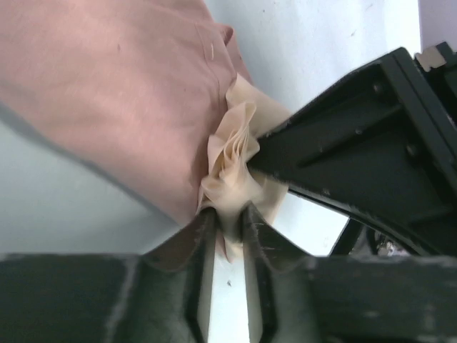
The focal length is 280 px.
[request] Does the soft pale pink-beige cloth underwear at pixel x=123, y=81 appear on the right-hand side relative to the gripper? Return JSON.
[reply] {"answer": false}
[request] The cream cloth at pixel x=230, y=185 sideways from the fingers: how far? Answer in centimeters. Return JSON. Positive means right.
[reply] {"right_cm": 0.2}
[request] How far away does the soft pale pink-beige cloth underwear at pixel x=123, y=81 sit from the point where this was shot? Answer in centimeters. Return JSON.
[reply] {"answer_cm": 10.5}
